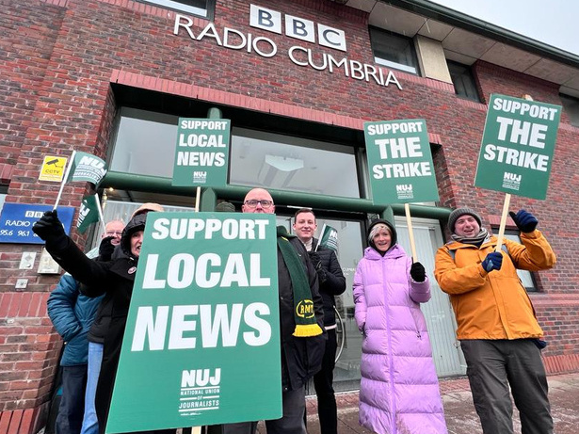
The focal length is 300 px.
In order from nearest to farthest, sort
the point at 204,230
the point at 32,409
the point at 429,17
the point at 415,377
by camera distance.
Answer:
1. the point at 204,230
2. the point at 415,377
3. the point at 32,409
4. the point at 429,17

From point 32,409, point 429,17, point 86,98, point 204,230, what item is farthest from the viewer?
point 429,17

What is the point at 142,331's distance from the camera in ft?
4.35

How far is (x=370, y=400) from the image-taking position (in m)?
2.36

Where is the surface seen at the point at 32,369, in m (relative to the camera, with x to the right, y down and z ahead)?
(-2.41, 1.43, 2.80)

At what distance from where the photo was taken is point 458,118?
613cm

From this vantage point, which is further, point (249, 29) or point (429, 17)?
point (429, 17)

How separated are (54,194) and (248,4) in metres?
4.53

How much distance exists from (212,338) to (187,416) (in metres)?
0.31

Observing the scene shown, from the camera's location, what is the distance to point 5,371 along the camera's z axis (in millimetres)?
2751

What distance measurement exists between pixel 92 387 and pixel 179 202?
2.66 meters

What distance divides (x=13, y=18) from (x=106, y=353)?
5.08 m

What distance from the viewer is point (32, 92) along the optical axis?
387 centimetres

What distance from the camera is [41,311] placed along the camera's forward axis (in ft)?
9.71

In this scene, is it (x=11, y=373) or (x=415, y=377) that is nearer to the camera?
(x=415, y=377)

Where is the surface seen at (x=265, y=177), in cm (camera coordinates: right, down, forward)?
(-40, -64, 479)

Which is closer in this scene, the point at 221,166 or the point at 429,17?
the point at 221,166

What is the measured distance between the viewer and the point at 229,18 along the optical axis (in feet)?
16.9

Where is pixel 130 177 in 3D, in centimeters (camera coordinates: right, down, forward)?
(-207, -51, 387)

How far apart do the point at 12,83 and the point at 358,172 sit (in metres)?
5.15

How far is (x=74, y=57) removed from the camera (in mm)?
4036

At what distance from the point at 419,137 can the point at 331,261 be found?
1510mm

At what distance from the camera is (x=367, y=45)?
608cm
